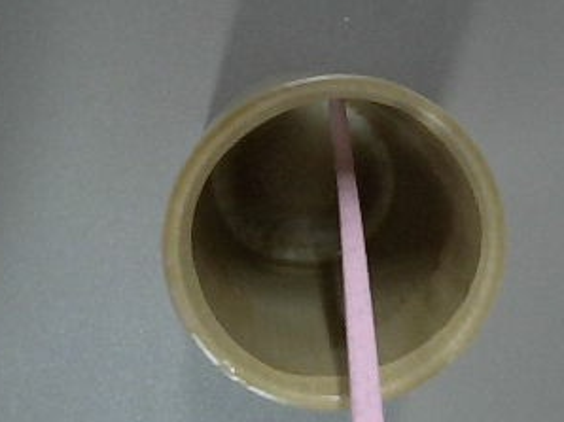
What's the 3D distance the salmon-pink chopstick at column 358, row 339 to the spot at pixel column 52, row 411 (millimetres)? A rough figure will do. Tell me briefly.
Estimated: 189 mm.
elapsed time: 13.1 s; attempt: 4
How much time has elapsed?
13.1 s
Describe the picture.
A tan cup on a grey surface, seen from above, has a thin pink stick leaning inside it.
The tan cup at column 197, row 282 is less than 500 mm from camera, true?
Yes.
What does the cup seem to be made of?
Glazed ceramic
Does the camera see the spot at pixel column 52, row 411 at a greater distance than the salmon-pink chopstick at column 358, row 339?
Yes.
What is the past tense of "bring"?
Brought
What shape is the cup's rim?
The rim is round.
